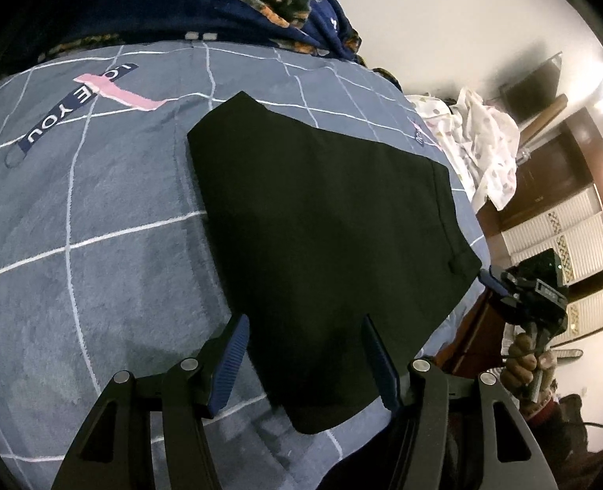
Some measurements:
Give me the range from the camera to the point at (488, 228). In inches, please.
95
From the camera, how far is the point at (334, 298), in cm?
14
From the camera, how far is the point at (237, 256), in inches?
5
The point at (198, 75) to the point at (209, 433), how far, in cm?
32
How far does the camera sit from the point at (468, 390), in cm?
6
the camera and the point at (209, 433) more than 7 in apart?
no
